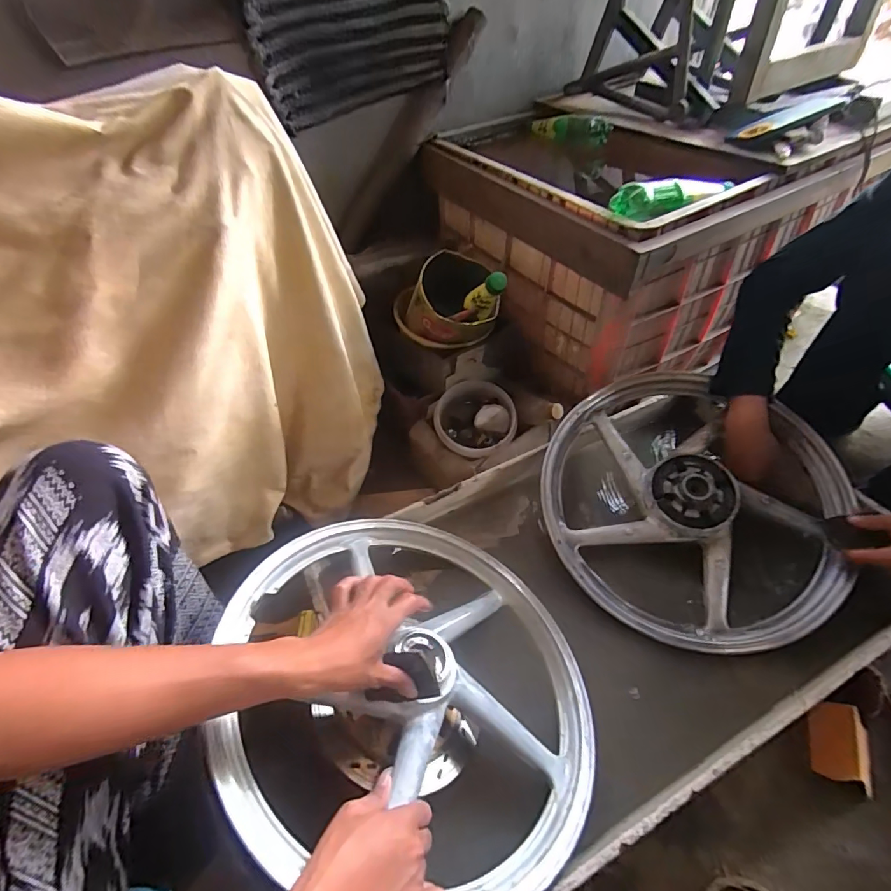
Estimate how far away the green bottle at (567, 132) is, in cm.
99.9
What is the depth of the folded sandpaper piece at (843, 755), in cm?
56.1
